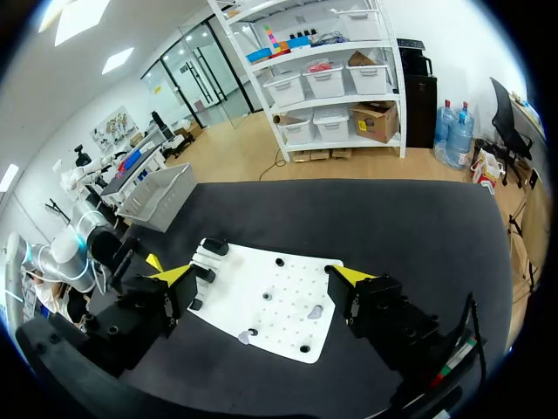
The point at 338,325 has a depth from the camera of 8 inches.
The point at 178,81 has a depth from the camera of 129 inches.
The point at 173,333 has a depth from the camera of 10 inches.
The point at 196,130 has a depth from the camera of 152 inches.
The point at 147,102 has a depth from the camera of 141 inches.
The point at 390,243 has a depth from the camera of 9 inches.
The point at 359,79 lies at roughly 38 inches from the camera.
